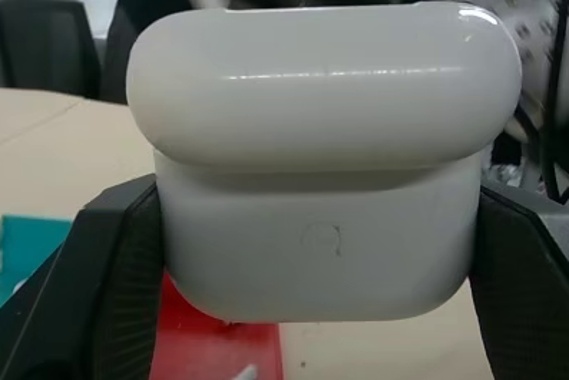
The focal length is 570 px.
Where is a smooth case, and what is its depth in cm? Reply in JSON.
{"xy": [318, 178], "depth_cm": 8.3}
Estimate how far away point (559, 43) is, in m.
0.249
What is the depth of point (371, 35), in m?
0.078
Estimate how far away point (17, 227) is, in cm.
32.2
